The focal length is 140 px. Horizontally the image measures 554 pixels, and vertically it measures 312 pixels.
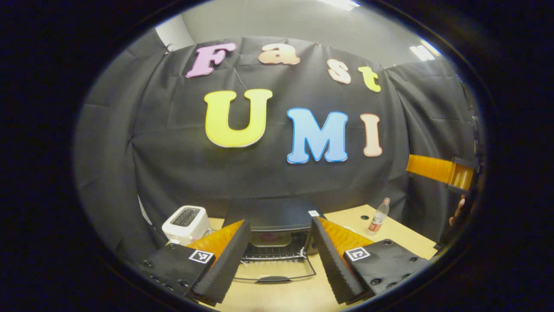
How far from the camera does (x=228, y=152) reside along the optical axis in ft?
2.037

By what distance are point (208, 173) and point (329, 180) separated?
633 mm

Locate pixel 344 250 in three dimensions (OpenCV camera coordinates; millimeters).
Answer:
(46, 71, 66)

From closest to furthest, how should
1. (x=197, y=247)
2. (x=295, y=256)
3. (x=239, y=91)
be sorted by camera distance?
(x=197, y=247) → (x=295, y=256) → (x=239, y=91)

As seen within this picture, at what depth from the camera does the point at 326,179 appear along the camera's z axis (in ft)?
2.335

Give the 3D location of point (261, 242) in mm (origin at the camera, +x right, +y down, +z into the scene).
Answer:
(-62, 376, 457)

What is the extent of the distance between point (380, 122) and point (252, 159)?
2.897ft

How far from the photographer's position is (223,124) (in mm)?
607

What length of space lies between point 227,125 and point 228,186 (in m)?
0.336

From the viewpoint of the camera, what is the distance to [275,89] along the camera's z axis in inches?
24.99

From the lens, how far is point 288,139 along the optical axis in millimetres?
662

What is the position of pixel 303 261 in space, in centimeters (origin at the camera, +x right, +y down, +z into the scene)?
(9.8, 42.7, 37.3)

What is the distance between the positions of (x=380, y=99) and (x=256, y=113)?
2.959 ft

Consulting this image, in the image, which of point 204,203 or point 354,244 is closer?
point 354,244

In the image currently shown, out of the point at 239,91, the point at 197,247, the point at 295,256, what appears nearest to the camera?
the point at 197,247

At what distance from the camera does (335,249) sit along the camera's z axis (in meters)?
0.070

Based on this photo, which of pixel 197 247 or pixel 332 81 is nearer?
pixel 197 247

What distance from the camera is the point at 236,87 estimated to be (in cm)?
60.8

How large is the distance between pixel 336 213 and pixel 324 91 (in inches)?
32.03

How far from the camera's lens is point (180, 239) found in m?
0.298

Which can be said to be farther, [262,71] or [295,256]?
[262,71]

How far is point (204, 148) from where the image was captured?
23.69 inches

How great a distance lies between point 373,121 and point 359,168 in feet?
1.209
